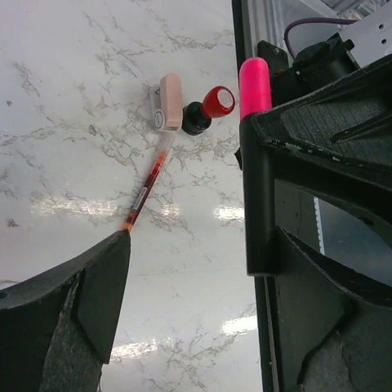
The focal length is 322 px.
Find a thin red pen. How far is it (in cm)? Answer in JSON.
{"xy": [147, 186], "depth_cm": 37.3}
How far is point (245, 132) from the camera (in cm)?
14.7
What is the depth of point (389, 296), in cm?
7.4
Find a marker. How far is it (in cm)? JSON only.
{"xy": [256, 82], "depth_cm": 15.4}
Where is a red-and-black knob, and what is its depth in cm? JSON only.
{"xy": [208, 109], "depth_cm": 39.0}
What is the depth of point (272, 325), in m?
0.454
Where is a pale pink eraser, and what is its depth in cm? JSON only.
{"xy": [171, 100], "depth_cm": 38.2}
